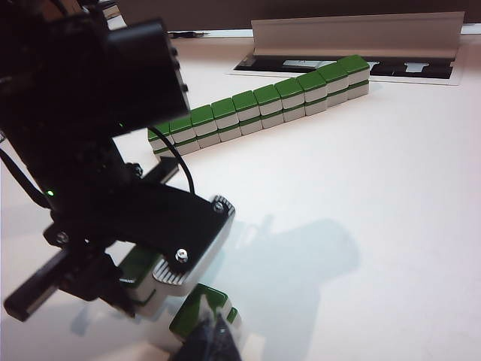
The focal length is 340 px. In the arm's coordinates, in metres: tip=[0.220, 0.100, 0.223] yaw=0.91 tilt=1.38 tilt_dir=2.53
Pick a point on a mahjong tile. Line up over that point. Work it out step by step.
Mahjong tile: pixel (138, 274)
Where the gripper would land: below the picture
Error right in the picture ≈ -0.105 m
Error up in the picture ≈ 0.098 m
Picture right, in the arm's axes = (cos(yaw), sin(yaw)) = (cos(0.91), sin(0.91)) = (0.614, 0.790)
Picture up, in the arm's axes = (-sin(yaw), cos(yaw)) = (-0.790, 0.614)
Move = error right * picture right + error up * picture up = -0.105 * (0.614, 0.790) + 0.098 * (-0.790, 0.614) = (-0.142, -0.023) m
New position = tip + move = (0.220, 0.100) + (-0.142, -0.023) = (0.078, 0.077) m
Distance to move = sqrt((-0.142)^2 + (-0.023)^2) = 0.144 m
Lined up before moving (within 0.02 m)? 0.144 >= 0.02, so no
